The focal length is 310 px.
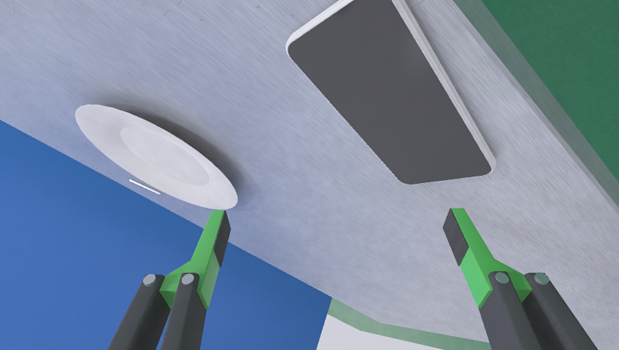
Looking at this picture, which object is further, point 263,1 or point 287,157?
point 287,157

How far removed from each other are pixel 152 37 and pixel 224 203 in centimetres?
24.7

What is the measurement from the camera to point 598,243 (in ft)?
0.790

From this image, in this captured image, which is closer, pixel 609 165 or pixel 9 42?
pixel 9 42

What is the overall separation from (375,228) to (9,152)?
0.831m

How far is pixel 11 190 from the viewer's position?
27.07 inches

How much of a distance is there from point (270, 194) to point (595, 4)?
2.558ft

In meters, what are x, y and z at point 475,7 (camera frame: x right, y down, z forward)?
(0.080, -0.081, 0.151)

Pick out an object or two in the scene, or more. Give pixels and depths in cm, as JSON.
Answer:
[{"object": "plate", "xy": [156, 157], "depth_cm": 39.9}, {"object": "phone", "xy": [391, 90], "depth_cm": 17.7}]

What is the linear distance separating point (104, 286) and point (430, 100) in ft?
2.774

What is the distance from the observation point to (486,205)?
9.86 inches

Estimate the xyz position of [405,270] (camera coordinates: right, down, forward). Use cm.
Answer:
(13.4, 13.3, 43.8)

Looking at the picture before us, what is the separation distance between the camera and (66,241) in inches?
28.29

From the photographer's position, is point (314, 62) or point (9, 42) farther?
point (9, 42)

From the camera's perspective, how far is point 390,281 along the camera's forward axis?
0.505 m

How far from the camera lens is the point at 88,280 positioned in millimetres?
724

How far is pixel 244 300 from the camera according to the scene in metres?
0.911

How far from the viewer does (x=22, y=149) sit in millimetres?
715
